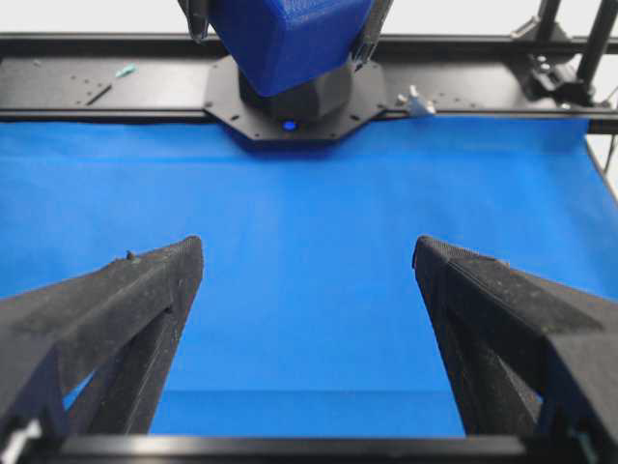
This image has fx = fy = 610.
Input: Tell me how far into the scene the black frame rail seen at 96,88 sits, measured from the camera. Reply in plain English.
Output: About 0.707 m.
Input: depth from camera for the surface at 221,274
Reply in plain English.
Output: Approximately 0.514 m.
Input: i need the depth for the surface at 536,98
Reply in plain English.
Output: I'd estimate 0.706 m.
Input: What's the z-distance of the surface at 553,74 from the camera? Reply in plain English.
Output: Depth: 0.728 m.
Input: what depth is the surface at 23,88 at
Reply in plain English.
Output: Depth: 0.707 m.
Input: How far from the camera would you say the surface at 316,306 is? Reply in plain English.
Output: Maybe 0.491 m.
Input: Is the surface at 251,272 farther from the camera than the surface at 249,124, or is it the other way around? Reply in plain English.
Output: The surface at 249,124 is further away.
